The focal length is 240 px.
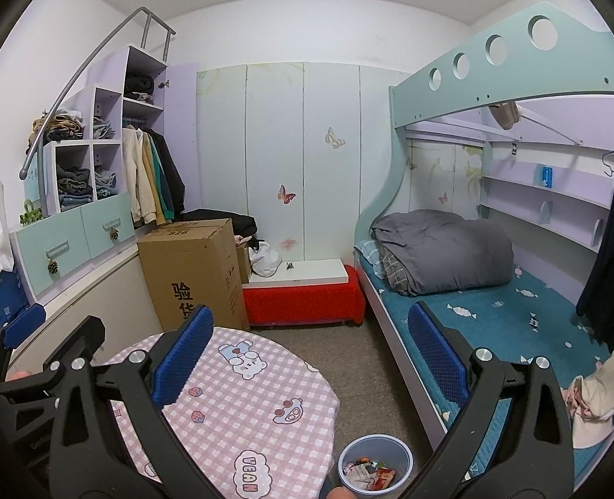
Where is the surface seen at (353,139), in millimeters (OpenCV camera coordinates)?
(319, -751, 1524)

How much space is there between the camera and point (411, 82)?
106.1 cm

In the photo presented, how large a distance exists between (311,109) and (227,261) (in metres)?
1.117

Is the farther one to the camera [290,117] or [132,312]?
[290,117]

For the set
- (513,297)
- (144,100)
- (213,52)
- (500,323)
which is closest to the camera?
(500,323)

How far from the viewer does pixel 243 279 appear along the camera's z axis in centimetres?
149.3

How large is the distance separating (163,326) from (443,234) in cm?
169.2

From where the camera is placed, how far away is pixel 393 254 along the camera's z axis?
126.6 cm

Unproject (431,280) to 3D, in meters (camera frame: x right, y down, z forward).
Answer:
(0.637, 0.167, 1.126)

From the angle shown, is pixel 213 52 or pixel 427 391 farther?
pixel 213 52

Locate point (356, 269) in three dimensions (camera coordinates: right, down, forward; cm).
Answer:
(36.9, 15.3, 179.4)

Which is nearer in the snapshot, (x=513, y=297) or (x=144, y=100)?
(x=513, y=297)

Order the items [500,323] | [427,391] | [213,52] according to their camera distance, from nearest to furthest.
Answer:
[427,391]
[500,323]
[213,52]

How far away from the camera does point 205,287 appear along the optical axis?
1081 millimetres

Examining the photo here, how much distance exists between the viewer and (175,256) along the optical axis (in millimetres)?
1010

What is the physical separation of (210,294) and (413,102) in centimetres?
150.7

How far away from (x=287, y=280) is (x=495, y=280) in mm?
1305

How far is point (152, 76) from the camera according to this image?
116.6 cm

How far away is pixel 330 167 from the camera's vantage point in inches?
62.69

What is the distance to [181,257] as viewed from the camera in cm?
101.1

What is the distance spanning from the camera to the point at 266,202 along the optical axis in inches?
65.40

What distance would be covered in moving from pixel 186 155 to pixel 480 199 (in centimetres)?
235.0

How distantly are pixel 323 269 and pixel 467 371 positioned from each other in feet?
5.251
